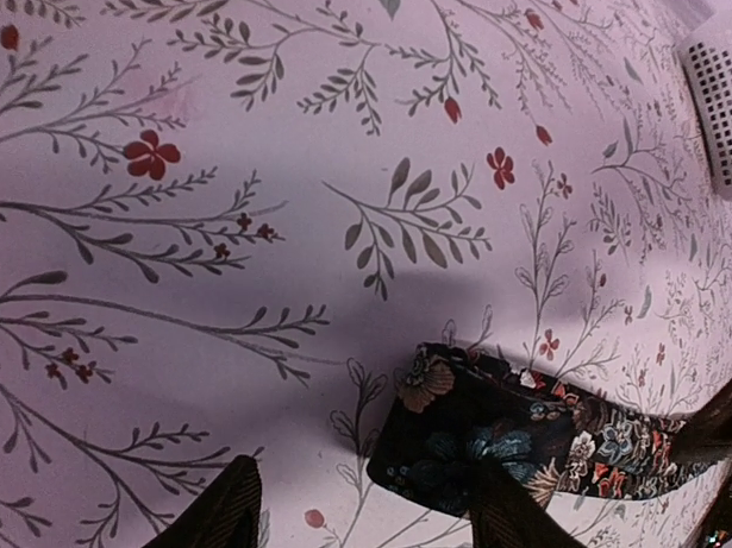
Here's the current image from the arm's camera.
Q1. which is nearer, the spot at pixel [440, 414] or the spot at pixel [642, 279]
Reply in plain English.
A1. The nearer one is the spot at pixel [440, 414].

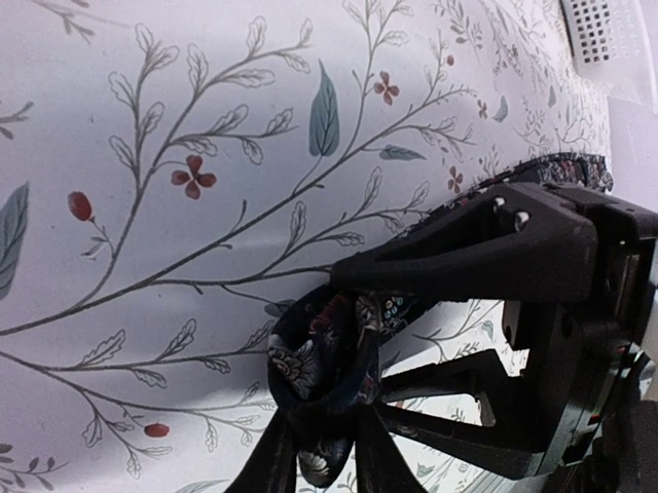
Q2. which is nearer, the spot at pixel [583, 104] or the spot at pixel [203, 195]
Reply in plain English.
A2. The nearer one is the spot at pixel [203, 195].

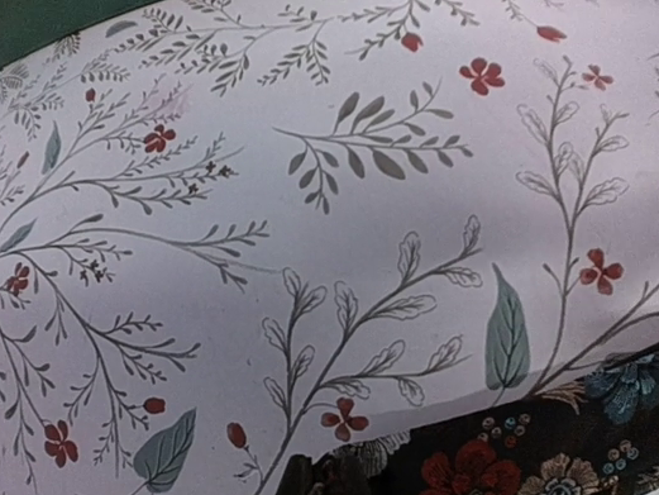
Q3. which is nearer, the spot at pixel [233, 431] or the spot at pixel [261, 129]
Reply in plain English.
A3. The nearer one is the spot at pixel [233, 431].

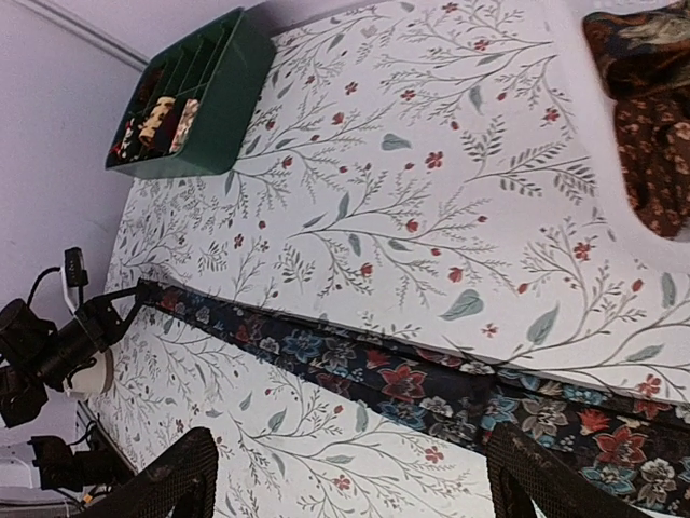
Q4. which is nearer, the spot at pixel [485, 243] or the spot at pixel [253, 453]
Reply in plain English.
A4. The nearer one is the spot at pixel [485, 243].

